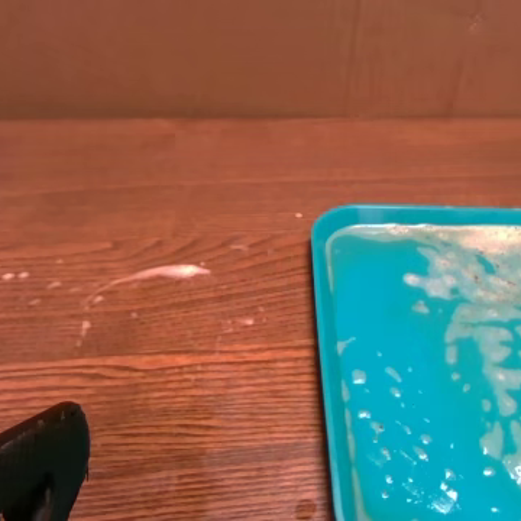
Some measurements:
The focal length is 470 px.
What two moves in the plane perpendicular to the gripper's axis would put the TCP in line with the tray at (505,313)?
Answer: right: 137 mm / down: 110 mm
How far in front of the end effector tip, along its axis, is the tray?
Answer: about 217 mm
